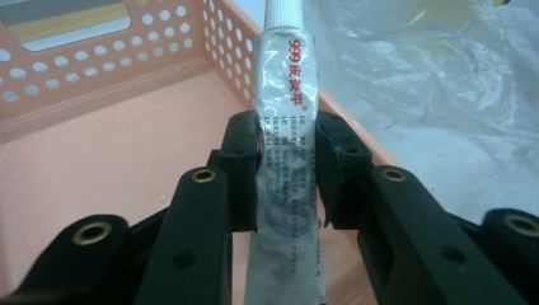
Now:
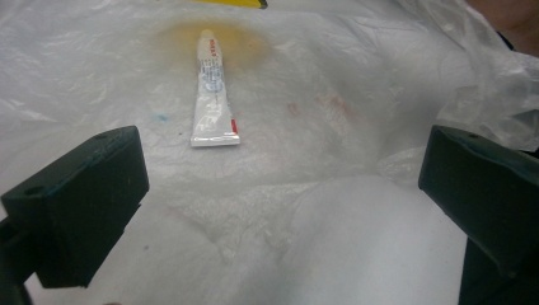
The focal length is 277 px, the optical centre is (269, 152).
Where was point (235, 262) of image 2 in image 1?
[498, 180]
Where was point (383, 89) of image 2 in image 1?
out of view
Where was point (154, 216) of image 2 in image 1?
[440, 139]
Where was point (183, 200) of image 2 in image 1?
[457, 135]
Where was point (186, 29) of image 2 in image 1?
[435, 19]
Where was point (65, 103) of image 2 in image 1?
[369, 57]
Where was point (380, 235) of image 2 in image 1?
out of view
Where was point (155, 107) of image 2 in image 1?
[426, 72]
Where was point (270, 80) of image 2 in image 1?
[509, 71]
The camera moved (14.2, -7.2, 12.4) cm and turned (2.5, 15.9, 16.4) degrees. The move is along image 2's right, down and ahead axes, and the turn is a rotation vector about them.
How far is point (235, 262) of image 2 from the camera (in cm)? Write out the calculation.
In image 1: (498, 180)
Lens distortion: small
Without the rotation = (498, 180) rotated by (-2.5, -15.9, -16.4) degrees = (392, 141)
Shift in x = 392 - 235 = 157 px
Pixels from centre = 392 - 269 = 123 px
Depth = (focal length * move right - pixels from centre * move ahead) / shift = (277 * 14.2 - 123 * 12.4) / 157 = (3933.4 - 1525.2) / 157 = 2408.2 / 157 = 15.3 cm
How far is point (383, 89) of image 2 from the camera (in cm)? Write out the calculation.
In image 1: out of view, so can't triangulate
Depth: about 26.4 cm
